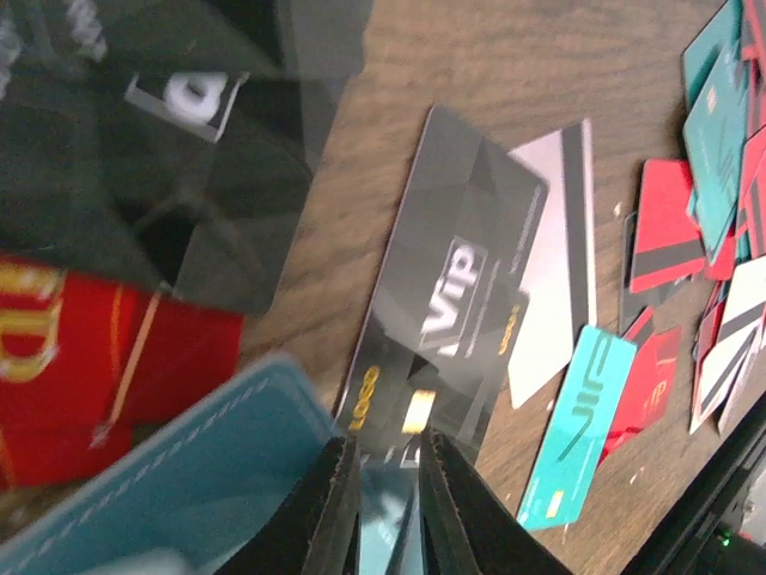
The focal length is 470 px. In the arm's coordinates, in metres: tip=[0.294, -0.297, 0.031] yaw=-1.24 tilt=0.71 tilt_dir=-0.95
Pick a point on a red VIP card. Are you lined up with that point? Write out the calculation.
Red VIP card: at (668, 252)
Spot straight below the gripper: (333, 422)
Offset right in the picture ≈ 0.179 m
Offset up in the picture ≈ 0.021 m
Picture right, in the arm's axes = (cos(yaw), sin(yaw)) = (cos(-1.24), sin(-1.24)) = (0.325, -0.946)
Picture up, in the arm's axes = (-sin(yaw), cos(yaw)) = (0.946, 0.325)
Move = offset right * picture right + offset up * picture up = 0.179 * (0.325, -0.946) + 0.021 * (0.946, 0.325) = (0.078, -0.163) m
Target = tip + move = (0.294, -0.297) + (0.078, -0.163) = (0.372, -0.460) m
Length of the move = sqrt(0.078^2 + (-0.163)^2) = 0.181 m
Lined up (within 0.02 m)? 0.181 >= 0.02, so no
